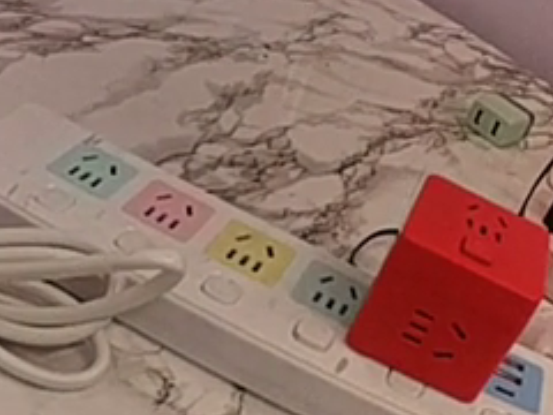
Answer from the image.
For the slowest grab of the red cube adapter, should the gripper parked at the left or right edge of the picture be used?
Left
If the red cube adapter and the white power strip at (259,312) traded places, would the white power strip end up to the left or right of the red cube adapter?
Right
